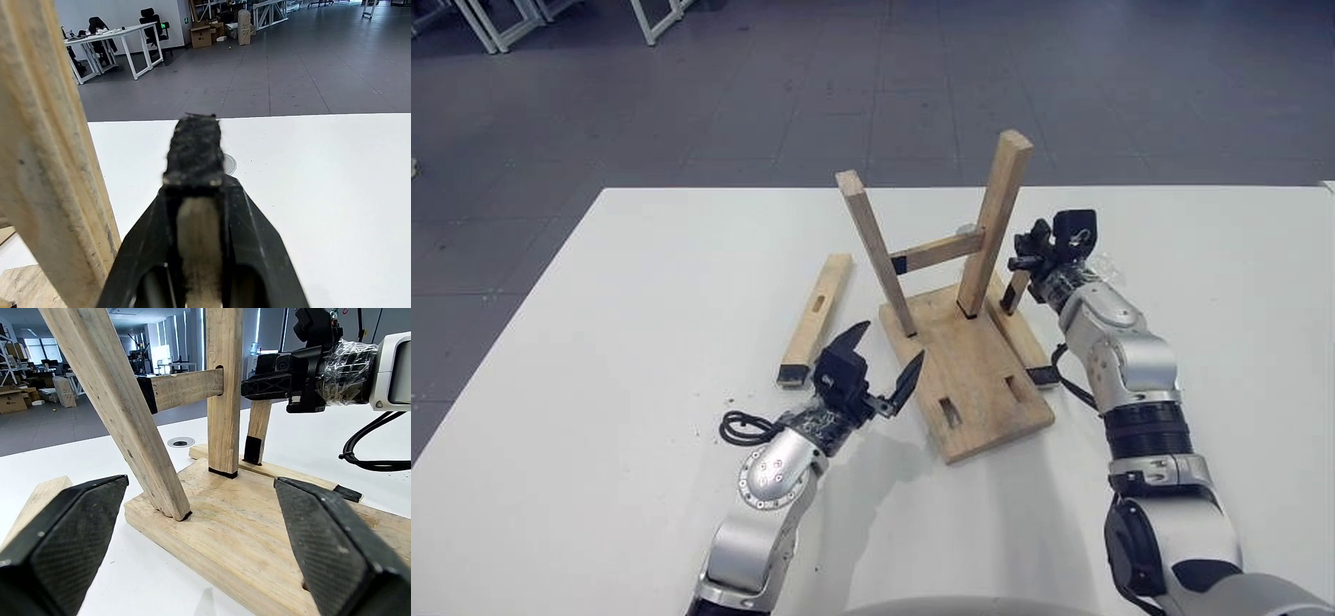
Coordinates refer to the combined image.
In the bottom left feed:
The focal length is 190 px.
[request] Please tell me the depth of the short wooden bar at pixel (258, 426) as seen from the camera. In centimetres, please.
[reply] Looks like 26.4 cm.
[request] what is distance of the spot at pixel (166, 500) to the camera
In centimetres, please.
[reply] It's 16.7 cm away.
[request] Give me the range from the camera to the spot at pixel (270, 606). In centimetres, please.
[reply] 12.5 cm or so.
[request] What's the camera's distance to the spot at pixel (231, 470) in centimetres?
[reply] I'd say 24.0 cm.
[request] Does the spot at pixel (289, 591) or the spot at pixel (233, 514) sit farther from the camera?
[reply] The spot at pixel (233, 514) is more distant.
